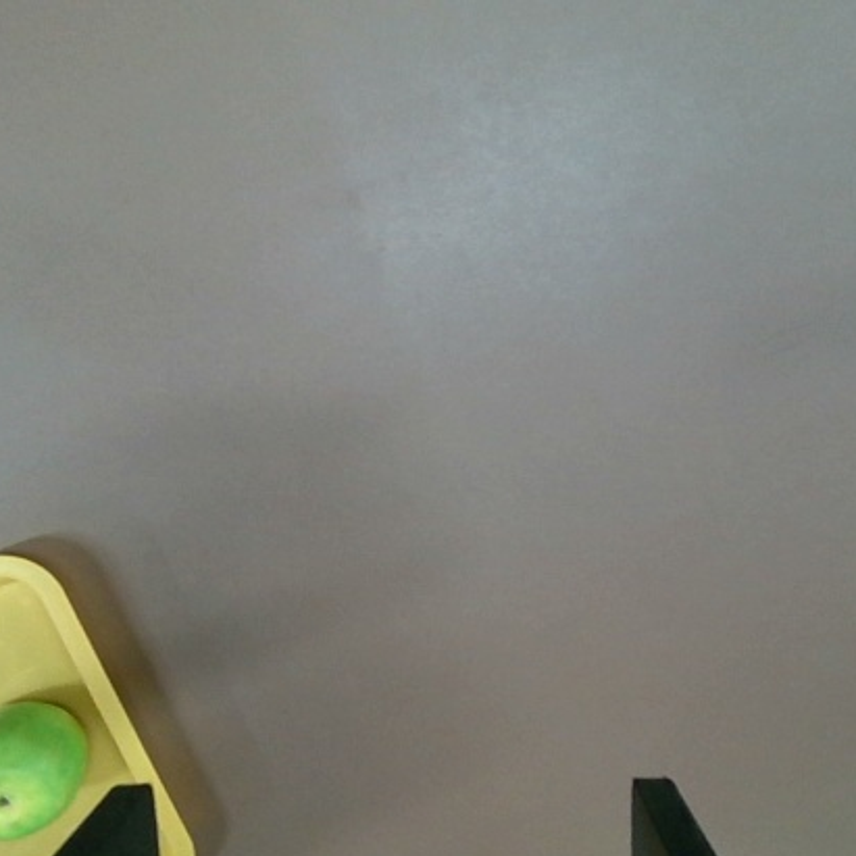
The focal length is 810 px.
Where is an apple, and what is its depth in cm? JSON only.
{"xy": [19, 761], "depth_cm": 47.8}
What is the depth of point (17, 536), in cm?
51.3
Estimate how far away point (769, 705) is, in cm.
61.2
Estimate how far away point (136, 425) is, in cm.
50.6
